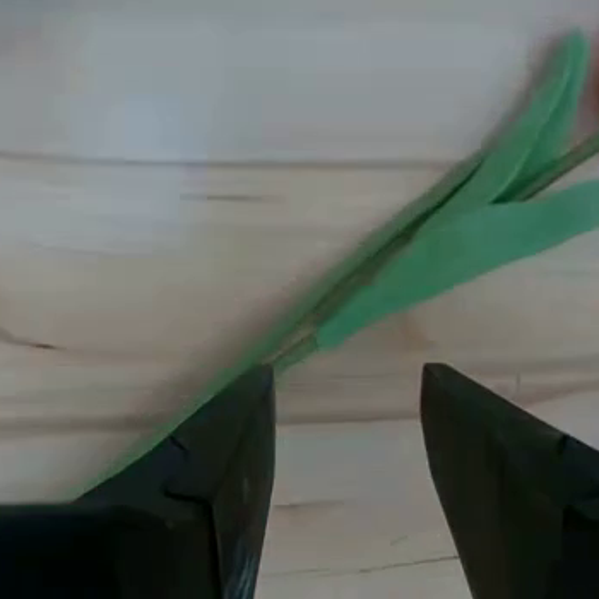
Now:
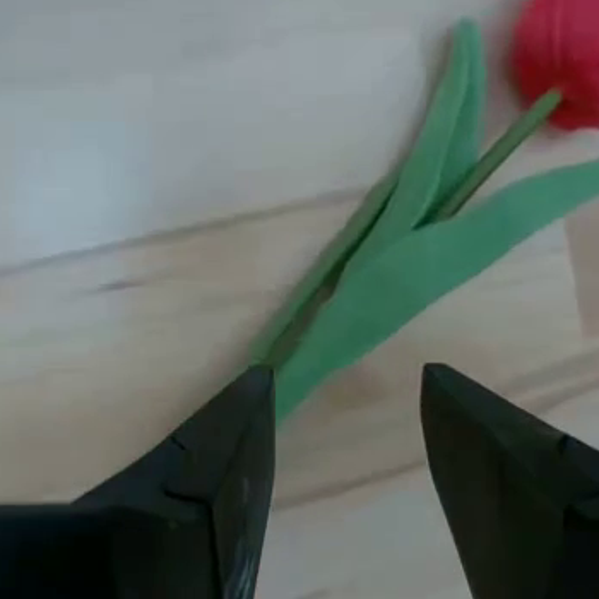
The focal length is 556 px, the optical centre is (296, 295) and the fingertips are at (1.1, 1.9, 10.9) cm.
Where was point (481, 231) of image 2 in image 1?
[546, 220]
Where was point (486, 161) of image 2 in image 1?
[565, 161]
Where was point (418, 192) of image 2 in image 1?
[499, 175]
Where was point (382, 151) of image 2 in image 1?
[473, 133]
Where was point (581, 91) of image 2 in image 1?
out of view
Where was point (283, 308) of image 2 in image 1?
[357, 252]
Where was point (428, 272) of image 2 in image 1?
[492, 245]
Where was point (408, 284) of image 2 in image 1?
[472, 251]
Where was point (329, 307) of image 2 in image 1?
[400, 256]
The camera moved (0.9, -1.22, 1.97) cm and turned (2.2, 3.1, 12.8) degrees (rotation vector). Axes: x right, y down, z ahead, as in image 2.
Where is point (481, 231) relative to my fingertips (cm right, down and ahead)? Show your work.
In image 1: (546, 220)
Lens distortion: small
With the camera's turn undone = (546, 220) rotated by (-2.2, -3.1, -12.8) degrees = (490, 194)
Parallax in y = 194 − 231 = -37 px
Pixels from centre = 194 − 295 = -101 px
Depth = (focal length × move down − pixels from centre × move ahead) / parallax = (556 × (-1.22) − (-101) × 1.97) / (-37) = (-678.32 − (-198.97)) / (-37) = -479.35 / (-37) = 13.0 cm
Right of the camera = (x − centre x) × depth / focal length = (481 − 296) × 13.0 / 556 = 4.3 cm
Down from the camera = (y − centre y) × depth / focal length = (231 − 295) × 13.0 / 556 = -1.5 cm
Offset = (right, down, depth) − fingertips = (4.3, -1.5, 13.0) − (1.1, 1.9, 10.9) = (3.2, -3.4, 2.1) cm
Would closing now pinch that exact spot? no
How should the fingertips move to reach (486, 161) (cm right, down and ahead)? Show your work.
In image 1: (565, 161)
Lens distortion: small
With the camera's turn undone = (565, 161) rotated by (-2.2, -3.1, -12.8) degrees = (494, 135)
Parallax in y = 135 − 161 = -26 px
Pixels from centre = 135 − 295 = -160 px
Depth = (focal length × move down − pixels from centre × move ahead) / parallax = (556 × (-1.22) − (-160) × 1.97) / (-26) = (-678.32 − (-315.2)) / (-26) = -363.12 / (-26) = 14.0 cm
Right of the camera = (x − centre x) × depth / focal length = (486 − 296) × 14.0 / 556 = 4.8 cm
Down from the camera = (y − centre y) × depth / focal length = (161 − 295) × 14.0 / 556 = -3.4 cm
Offset = (right, down, depth) − fingertips = (4.8, -3.4, 14.0) − (1.1, 1.9, 10.9) = (3.7, -5.3, 3.1) cm
Would closing now pinch that exact spot? no
